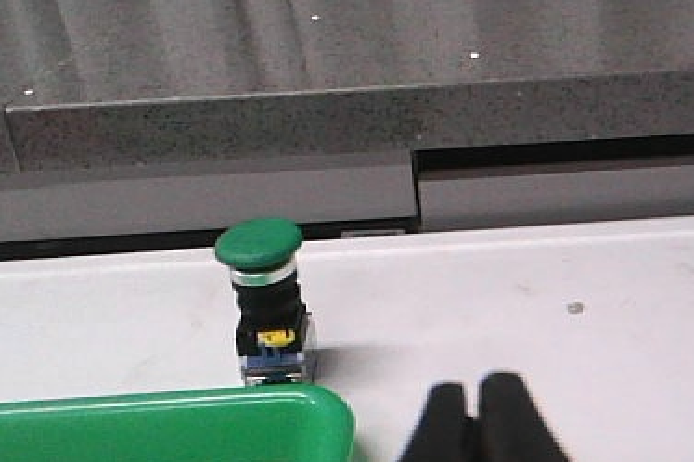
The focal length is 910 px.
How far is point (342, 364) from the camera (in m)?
0.45
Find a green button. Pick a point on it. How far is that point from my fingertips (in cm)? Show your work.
Where the fingertips would meet: pixel (490, 448), depth: about 11.7 cm
Green button: pixel (257, 245), depth: about 39.9 cm
Ahead = object depth - fingertip depth = 39.9 - 11.7 = 28.2 cm
Right of the fingertips: about -9.5 cm
Down from the fingertips: about -1.1 cm
Straight-line distance = sqrt(ahead^2 + right^2 + down^2) = sqrt(28.2^2 + (-9.5)^2 + (-1.1)^2) = 29.8 cm
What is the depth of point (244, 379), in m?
0.42
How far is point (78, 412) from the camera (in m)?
0.38
